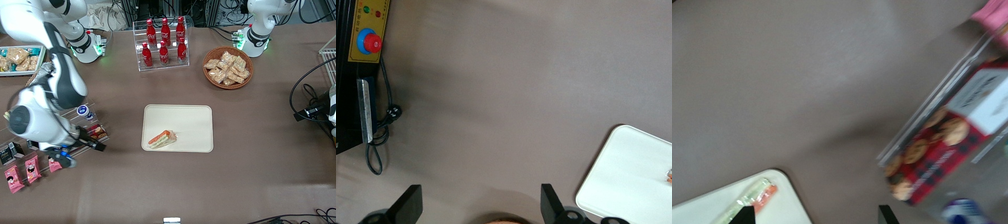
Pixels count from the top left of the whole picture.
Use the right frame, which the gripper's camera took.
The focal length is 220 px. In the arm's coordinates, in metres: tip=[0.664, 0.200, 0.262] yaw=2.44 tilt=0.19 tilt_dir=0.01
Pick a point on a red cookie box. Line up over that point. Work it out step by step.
Red cookie box: at (935, 152)
Going straight down, the gripper lands at: (847, 127)
Offset right in the image: about 0.128 m
Offset up in the image: about -0.009 m
Image right, in the arm's axes = (cos(yaw), sin(yaw)) = (cos(2.44), sin(2.44)) = (-0.764, 0.645)
Image up, in the arm's axes = (-sin(yaw), cos(yaw)) = (-0.645, -0.764)
Move = offset right * image right + offset up * image up = 0.128 * (-0.764, 0.645) + (-0.009) * (-0.645, -0.764) = (-0.092, 0.089) m
Goal = tip + move = (0.664, 0.200) + (-0.092, 0.089) = (0.572, 0.289) m
Distance to move = sqrt((-0.092)^2 + 0.089^2) = 0.128 m
Lined up already (within 0.02 m)? 0.128 >= 0.02, so no
